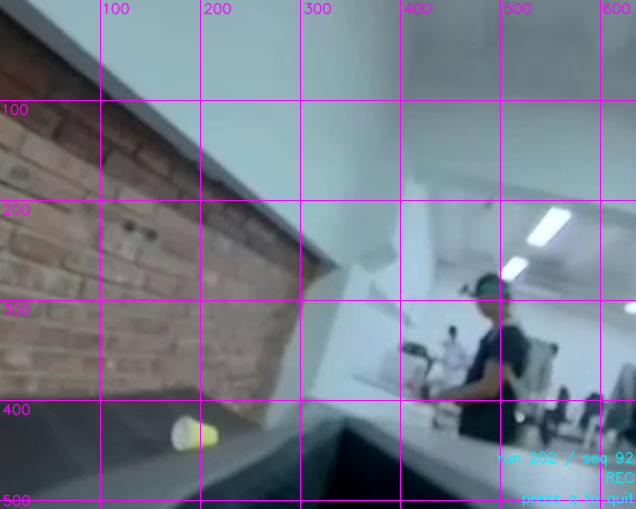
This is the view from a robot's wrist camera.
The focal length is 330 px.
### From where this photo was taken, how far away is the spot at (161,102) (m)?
The depth is 0.59 m.

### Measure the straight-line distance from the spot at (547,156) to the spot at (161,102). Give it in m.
Estimated: 1.86 m.

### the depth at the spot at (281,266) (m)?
The depth is 1.44 m.

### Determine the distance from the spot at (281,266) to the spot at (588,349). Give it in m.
~6.66 m

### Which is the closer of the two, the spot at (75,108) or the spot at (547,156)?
The spot at (75,108), it seems.

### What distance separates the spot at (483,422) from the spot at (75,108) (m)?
It comes to 1.85 m.

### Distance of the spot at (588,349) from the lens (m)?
Approximately 5.04 m.

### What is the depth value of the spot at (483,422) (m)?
Close to 1.36 m.

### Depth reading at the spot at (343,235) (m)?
Maybe 1.64 m.

